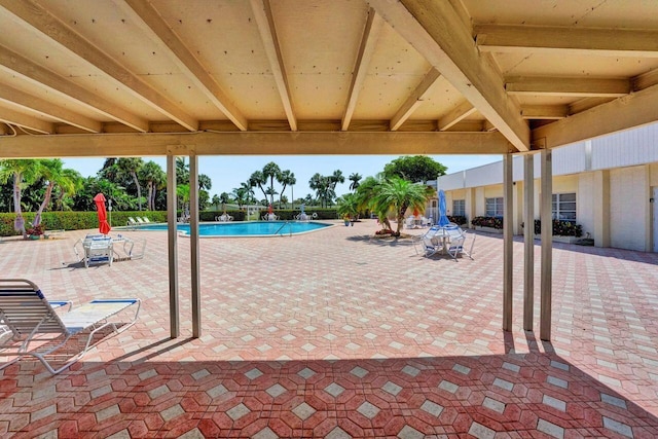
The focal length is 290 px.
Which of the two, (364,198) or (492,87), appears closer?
(492,87)

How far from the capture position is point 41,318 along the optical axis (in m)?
3.17

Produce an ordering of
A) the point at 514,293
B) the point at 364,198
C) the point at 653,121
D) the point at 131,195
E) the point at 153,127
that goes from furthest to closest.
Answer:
the point at 131,195, the point at 364,198, the point at 514,293, the point at 153,127, the point at 653,121

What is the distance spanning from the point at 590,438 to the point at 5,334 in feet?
21.1

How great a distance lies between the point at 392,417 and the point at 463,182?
2094 cm

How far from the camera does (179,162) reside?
43.0m

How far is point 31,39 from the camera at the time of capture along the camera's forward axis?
1937 mm

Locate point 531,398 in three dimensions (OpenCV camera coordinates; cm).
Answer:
(185, 164, 262)

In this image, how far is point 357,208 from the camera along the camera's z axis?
1658 centimetres

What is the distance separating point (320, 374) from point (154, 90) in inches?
131

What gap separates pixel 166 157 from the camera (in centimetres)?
388

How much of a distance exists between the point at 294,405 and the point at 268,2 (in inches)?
120

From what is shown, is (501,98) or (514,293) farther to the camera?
(514,293)

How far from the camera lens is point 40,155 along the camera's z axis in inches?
156

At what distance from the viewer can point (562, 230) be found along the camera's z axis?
12.9 m

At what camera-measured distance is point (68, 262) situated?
9.23m

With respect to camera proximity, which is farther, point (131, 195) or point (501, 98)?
point (131, 195)

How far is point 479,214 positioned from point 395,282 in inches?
640

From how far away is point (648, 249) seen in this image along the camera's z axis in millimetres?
10047

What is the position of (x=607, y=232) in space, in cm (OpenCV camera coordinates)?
(1103, 53, 1136)

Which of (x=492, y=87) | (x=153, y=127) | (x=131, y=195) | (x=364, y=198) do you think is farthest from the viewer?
(x=131, y=195)

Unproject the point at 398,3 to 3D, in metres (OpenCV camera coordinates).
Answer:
(0.25, -0.78, 1.03)

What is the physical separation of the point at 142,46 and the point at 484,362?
4.39 m
